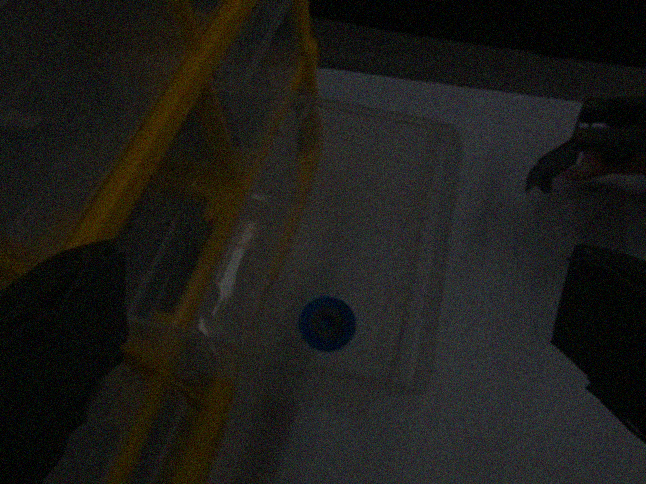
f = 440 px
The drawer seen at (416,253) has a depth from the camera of 7 inches.
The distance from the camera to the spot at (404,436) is 12 inches.
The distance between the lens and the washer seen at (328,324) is 9 inches.
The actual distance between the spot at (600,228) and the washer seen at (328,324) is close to 11 inches.
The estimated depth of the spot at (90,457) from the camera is 7 inches.
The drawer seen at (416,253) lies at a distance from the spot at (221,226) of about 5 inches.
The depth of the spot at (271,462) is 12 inches.
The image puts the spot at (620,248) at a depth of 15 inches.
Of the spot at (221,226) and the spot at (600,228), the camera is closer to the spot at (221,226).
